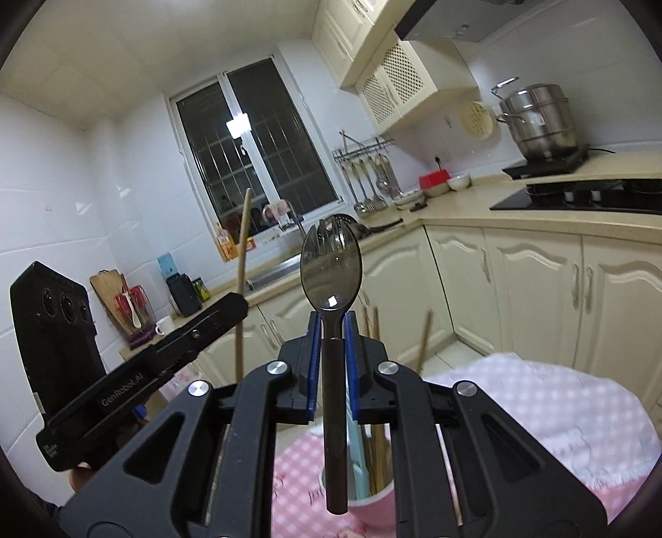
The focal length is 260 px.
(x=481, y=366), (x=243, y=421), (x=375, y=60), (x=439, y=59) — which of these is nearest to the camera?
(x=243, y=421)

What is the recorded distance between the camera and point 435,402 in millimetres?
66

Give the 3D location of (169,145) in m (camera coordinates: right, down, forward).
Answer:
(-1.116, -0.746, 1.365)

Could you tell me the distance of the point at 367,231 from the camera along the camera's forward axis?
1.258 m

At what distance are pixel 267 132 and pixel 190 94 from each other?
74.8cm

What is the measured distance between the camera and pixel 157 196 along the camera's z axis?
1374 mm

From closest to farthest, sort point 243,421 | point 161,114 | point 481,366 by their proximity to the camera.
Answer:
point 243,421, point 481,366, point 161,114

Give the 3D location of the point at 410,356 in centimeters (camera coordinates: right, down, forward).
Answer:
(42.0, 55.9, 128.0)

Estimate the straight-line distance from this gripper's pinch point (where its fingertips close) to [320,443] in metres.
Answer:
0.328

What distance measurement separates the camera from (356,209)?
1.686 meters

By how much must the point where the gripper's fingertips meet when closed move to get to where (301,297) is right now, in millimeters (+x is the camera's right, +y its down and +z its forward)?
(-141, 152, 981)

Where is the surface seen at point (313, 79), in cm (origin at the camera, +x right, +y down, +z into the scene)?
(-14.3, -126.6, 153.2)

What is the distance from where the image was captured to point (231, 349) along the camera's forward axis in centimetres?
106.8

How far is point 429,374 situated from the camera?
1.212m

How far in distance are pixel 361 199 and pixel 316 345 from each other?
167.2cm

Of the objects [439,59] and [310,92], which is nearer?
[439,59]

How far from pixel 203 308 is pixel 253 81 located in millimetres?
1620

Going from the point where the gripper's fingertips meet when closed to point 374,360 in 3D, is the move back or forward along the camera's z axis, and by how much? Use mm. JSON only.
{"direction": "back", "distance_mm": 43}

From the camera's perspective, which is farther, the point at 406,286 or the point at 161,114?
the point at 161,114

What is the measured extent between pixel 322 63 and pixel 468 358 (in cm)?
217.9

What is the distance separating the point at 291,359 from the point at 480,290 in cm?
107.9

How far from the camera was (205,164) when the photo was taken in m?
1.540

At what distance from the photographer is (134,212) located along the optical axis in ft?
4.297

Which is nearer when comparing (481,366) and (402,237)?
(481,366)

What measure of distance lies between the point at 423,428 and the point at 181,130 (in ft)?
6.717

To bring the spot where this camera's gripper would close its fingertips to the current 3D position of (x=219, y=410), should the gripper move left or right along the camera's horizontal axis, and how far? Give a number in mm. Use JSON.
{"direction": "left", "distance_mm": 37}

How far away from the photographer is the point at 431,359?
4.320 feet
